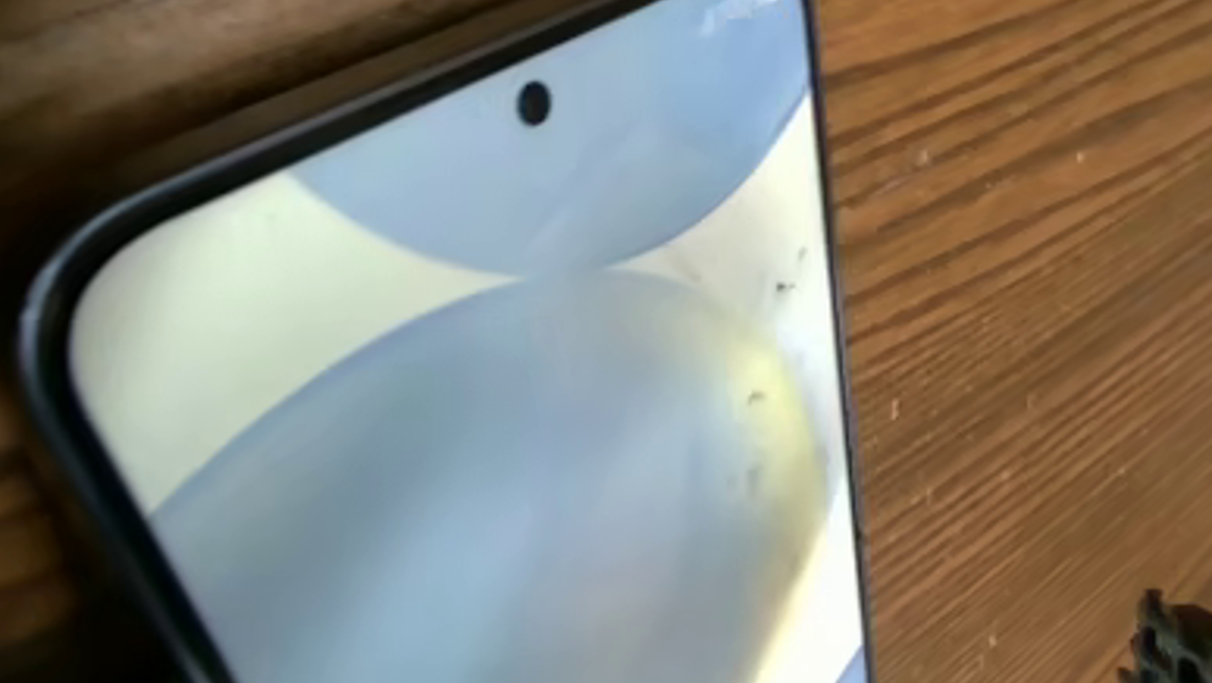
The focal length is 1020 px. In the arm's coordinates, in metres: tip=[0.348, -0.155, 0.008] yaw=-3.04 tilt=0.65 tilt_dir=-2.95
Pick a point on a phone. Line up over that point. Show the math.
Phone: at (430, 358)
Spot straight below the gripper: (637, 565)
Error right in the picture ≈ -0.019 m
Error up in the picture ≈ 0.030 m
Picture right, in the arm's axes = (cos(yaw), sin(yaw)) = (cos(-3.04), sin(-3.04)) = (-0.995, -0.101)
Picture up, in the arm's axes = (-sin(yaw), cos(yaw)) = (0.101, -0.995)
Move = error right × picture right + error up × picture up = -0.019 × (-0.995, -0.101) + 0.030 × (0.101, -0.995) = (0.022, -0.028) m
New position = tip + move = (0.348, -0.155) + (0.022, -0.028) = (0.370, -0.183) m
Length of the move = √(0.022² + (-0.028)²) = 0.036 m
Lined up already (within 0.02 m)? 0.036 ≥ 0.02, so no
